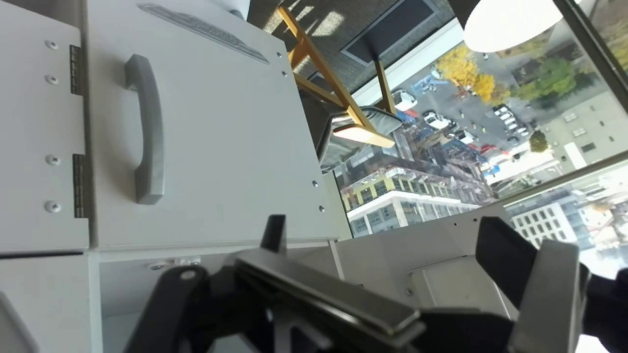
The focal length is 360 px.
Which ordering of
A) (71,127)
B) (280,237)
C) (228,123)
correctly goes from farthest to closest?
1. (228,123)
2. (71,127)
3. (280,237)

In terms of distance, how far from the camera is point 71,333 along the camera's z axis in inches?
7.92

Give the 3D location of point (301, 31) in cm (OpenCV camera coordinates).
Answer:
(-5.7, -58.7, 143.5)

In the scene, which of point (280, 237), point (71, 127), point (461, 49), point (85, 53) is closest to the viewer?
point (280, 237)

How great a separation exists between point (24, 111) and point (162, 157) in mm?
87

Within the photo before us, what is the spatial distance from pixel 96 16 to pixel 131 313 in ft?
1.202

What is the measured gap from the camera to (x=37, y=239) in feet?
0.678

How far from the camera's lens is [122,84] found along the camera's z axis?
29.0 cm

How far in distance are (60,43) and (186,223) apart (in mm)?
163

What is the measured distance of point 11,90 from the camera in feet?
0.757

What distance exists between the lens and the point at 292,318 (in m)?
0.089

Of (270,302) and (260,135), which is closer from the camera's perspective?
(270,302)

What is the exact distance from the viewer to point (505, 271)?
0.139 meters

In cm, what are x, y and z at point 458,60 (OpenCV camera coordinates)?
(81.0, -66.9, 203.7)

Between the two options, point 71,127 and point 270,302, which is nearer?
point 270,302

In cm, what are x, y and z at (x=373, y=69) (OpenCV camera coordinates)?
(31.3, -59.2, 194.9)

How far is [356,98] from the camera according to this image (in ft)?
6.929

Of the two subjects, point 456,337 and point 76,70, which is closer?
point 456,337

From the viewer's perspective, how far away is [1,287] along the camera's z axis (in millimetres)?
187

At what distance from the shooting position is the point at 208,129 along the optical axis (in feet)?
1.102

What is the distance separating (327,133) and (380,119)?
36.6cm

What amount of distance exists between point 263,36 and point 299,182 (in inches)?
8.32
